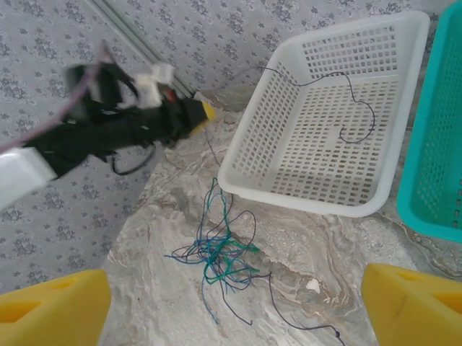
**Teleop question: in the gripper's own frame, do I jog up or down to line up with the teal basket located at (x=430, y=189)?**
down

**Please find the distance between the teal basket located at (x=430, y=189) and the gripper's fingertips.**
34.6 cm

